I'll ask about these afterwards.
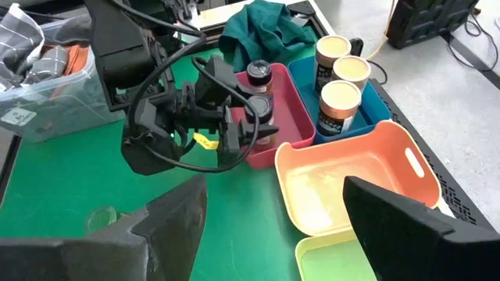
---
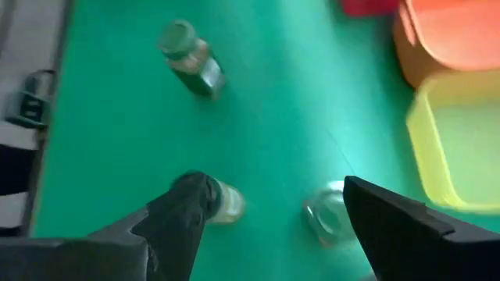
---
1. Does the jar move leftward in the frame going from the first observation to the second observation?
yes
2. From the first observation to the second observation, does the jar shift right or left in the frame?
left
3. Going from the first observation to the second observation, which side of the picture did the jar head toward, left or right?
left
